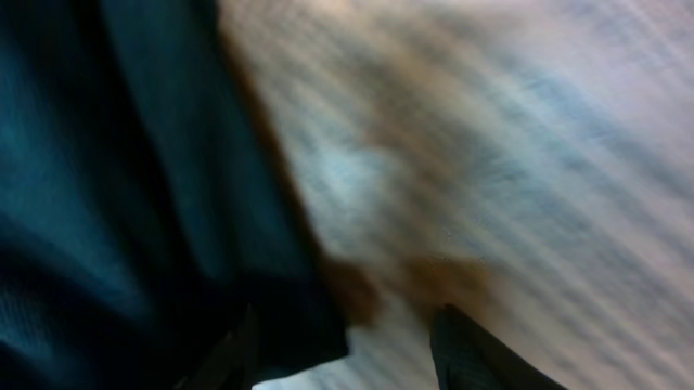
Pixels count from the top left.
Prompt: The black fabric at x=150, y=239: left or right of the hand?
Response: left

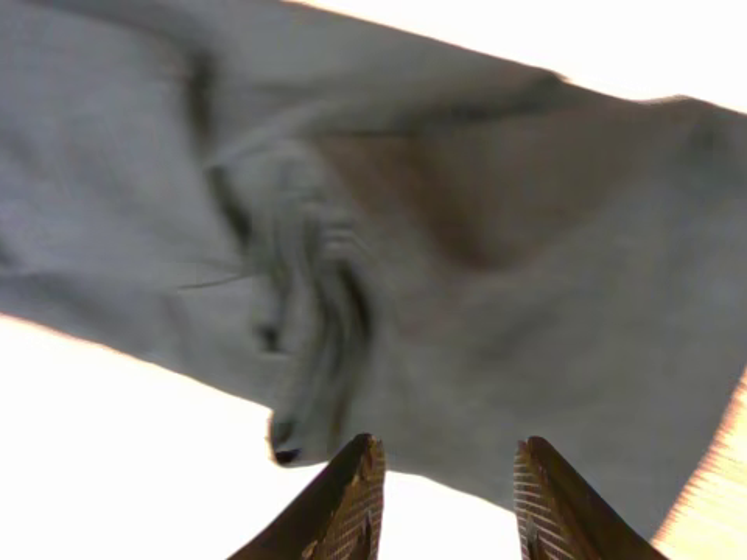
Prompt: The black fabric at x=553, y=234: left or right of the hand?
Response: right

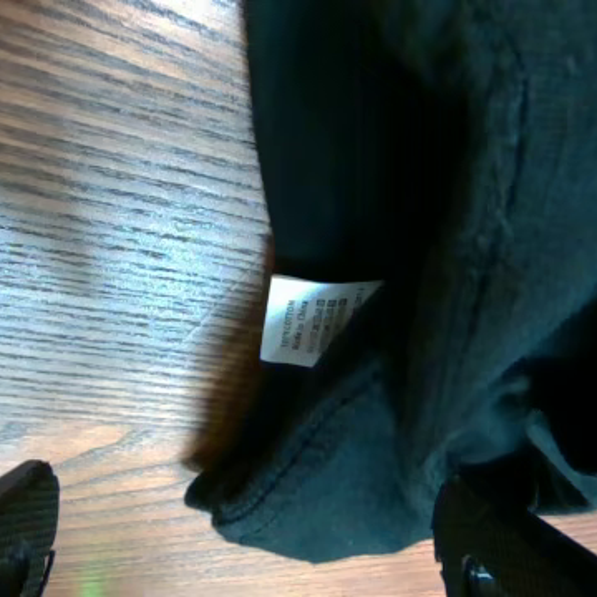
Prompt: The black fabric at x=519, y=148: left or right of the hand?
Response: right

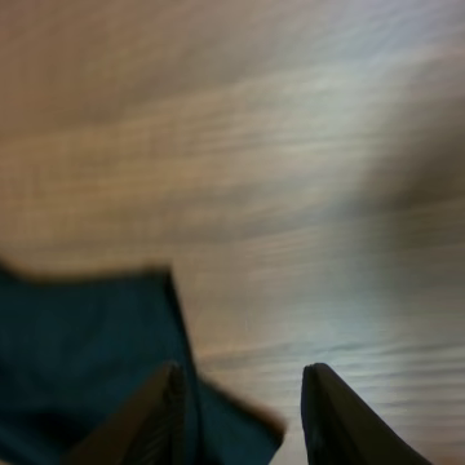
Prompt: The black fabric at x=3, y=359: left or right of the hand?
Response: left

